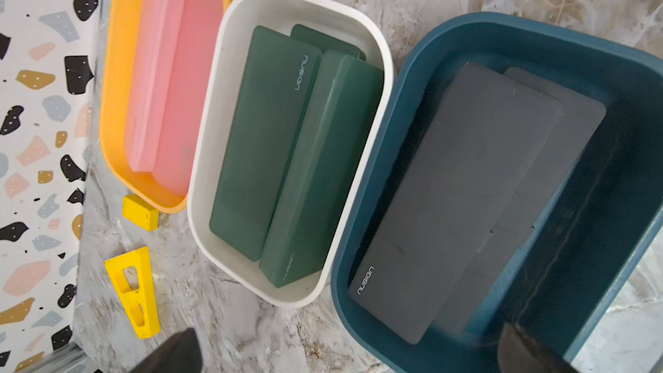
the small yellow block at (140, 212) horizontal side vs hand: left
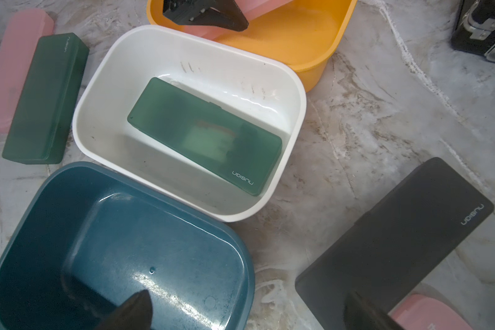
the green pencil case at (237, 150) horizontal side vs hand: left
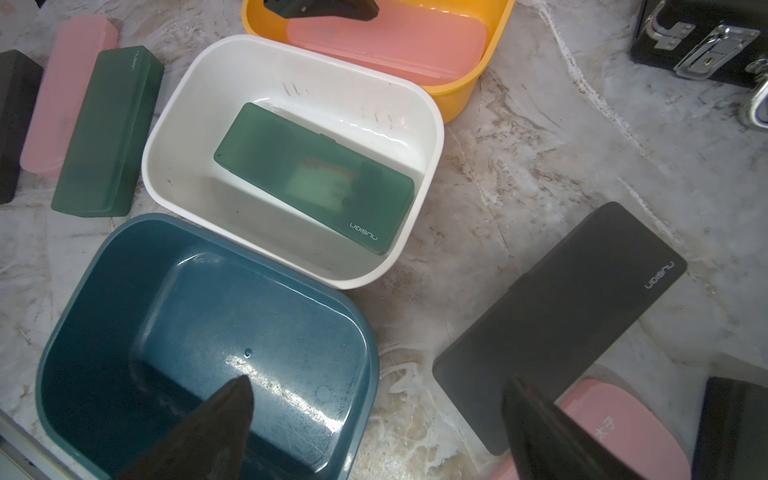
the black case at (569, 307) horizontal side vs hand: right
